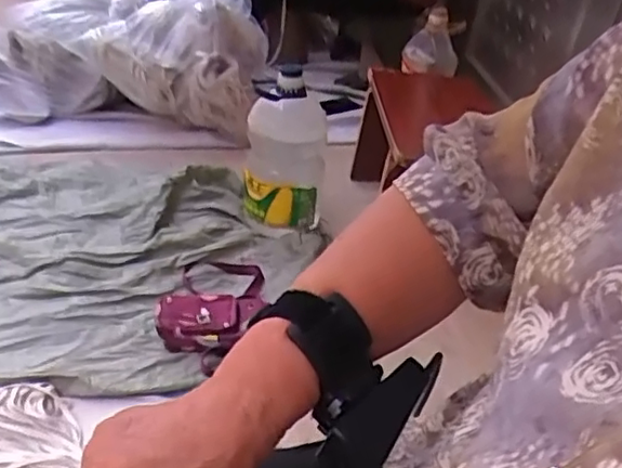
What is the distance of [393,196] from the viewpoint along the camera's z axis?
0.385 meters

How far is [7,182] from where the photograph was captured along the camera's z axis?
159.5cm

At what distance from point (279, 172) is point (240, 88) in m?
0.511

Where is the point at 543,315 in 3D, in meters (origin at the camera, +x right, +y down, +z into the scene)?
(0.092, 0.032, 0.271)

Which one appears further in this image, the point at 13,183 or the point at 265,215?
the point at 13,183

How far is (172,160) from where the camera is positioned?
178.4 centimetres

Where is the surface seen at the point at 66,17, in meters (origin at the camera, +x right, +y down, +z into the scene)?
(-0.797, -0.703, 2.208)

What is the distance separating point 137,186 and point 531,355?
147.2cm

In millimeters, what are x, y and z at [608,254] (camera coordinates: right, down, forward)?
(106, 7, 245)

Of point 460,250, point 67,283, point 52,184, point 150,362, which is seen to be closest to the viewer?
point 460,250

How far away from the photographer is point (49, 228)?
4.628 ft

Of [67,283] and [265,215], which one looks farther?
[265,215]

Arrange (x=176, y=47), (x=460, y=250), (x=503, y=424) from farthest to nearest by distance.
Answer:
(x=176, y=47) → (x=460, y=250) → (x=503, y=424)

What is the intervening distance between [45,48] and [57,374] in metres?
1.326

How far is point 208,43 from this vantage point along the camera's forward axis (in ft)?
6.092

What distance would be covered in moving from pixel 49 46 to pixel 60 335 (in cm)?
122.5

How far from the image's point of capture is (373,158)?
1780 millimetres

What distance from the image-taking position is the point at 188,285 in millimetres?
1239

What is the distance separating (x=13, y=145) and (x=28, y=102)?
0.770ft

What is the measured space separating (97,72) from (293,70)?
0.887 metres

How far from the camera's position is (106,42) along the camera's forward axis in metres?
1.924

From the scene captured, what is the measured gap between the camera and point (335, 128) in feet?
6.708

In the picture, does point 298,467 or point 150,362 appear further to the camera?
point 150,362
